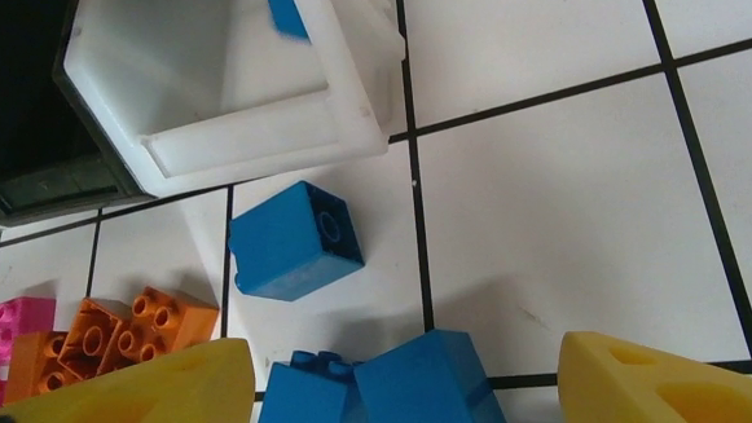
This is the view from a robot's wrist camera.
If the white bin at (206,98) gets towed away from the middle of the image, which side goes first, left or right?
left
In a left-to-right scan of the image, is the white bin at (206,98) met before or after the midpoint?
before
